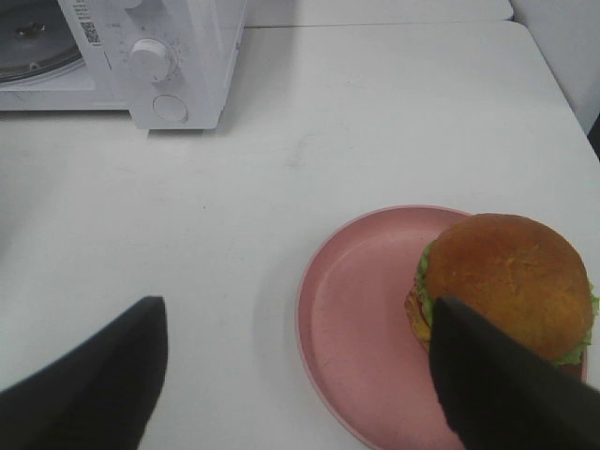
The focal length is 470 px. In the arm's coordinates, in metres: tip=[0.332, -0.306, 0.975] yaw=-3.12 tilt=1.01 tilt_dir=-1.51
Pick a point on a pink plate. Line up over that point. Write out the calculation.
Pink plate: at (351, 329)
Spot straight below the gripper: below the image
Offset right in the image ≈ 0.033 m
Offset up in the image ≈ 0.097 m
Image right, in the arm's axes = (cos(yaw), sin(yaw)) = (cos(-3.12), sin(-3.12)) = (-1.000, -0.022)
Image up, in the arm's axes = (-sin(yaw), cos(yaw)) = (0.022, -1.000)
Move = offset right × image right + offset up × image up = 0.033 × (-1.000, -0.022) + 0.097 × (0.022, -1.000) = (-0.031, -0.098) m
New position = tip + move = (0.332, -0.306) + (-0.031, -0.098) = (0.301, -0.404) m
Length of the move = √((-0.031)² + (-0.098)²) = 0.103 m
Lined up before the move (within 0.02 m)? 0.103 ≥ 0.02, so no
